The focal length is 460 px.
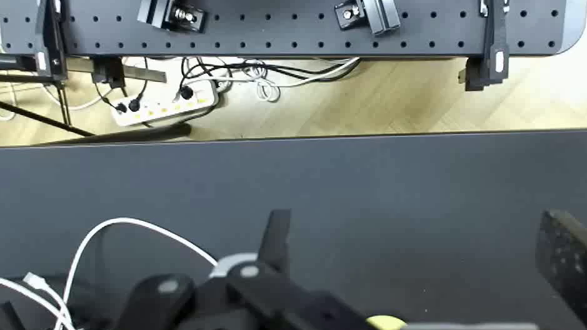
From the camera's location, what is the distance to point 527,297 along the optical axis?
0.507 metres

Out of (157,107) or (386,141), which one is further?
(157,107)

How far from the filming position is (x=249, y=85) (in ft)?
4.896

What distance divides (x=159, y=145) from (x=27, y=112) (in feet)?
3.638

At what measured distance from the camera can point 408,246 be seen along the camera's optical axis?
530mm

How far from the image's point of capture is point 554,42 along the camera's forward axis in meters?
0.456

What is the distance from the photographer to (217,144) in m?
0.563

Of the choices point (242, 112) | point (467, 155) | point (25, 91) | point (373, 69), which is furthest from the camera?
point (25, 91)

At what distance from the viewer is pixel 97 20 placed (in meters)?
0.581

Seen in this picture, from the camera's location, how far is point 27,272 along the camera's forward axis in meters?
0.656

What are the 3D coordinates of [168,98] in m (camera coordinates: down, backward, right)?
(-0.221, -1.574, -0.412)

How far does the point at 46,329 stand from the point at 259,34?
49.1cm

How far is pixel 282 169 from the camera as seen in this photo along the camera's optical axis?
55.1 cm

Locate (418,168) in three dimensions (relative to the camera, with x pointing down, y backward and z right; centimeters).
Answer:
(0.4, -51.3, 14.3)

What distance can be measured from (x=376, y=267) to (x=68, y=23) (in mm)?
475

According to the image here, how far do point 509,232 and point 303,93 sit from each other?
1.021 m

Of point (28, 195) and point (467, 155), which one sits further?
point (28, 195)

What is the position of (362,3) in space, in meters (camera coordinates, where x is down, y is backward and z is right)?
(-0.169, -0.479, 0.073)

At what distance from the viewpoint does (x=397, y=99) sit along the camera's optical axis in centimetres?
138.2

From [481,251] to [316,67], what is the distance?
0.986 meters

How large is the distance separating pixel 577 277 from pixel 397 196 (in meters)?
0.398

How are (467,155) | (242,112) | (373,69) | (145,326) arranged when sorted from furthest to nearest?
(242,112)
(373,69)
(467,155)
(145,326)

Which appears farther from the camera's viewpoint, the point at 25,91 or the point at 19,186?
the point at 25,91
